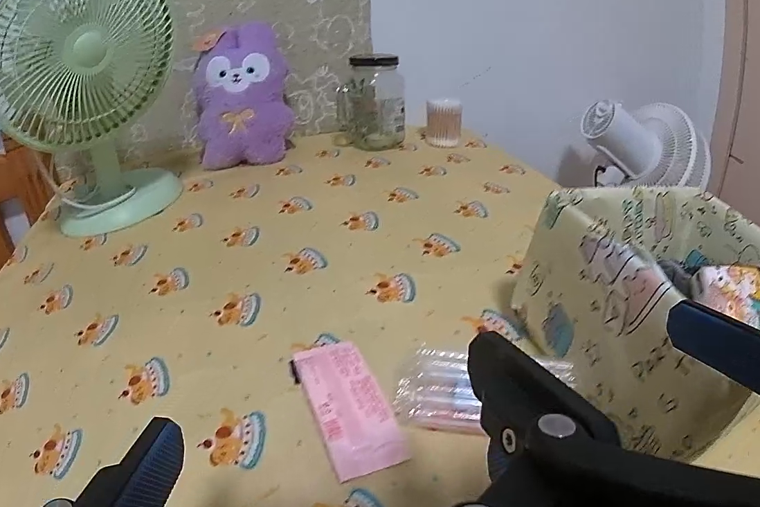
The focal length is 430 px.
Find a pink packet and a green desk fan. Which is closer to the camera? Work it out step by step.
Pink packet: pixel (364, 440), depth ≈ 20.8 cm
Green desk fan: pixel (79, 39), depth ≈ 28.7 cm
Depths: 20.8 < 28.7
Closer: pink packet
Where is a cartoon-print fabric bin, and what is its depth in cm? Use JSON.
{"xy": [595, 299], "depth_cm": 19.1}
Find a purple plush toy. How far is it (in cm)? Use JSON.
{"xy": [241, 70], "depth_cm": 51.9}
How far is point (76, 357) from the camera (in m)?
0.278
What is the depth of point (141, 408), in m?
0.241
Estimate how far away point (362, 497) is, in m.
0.192
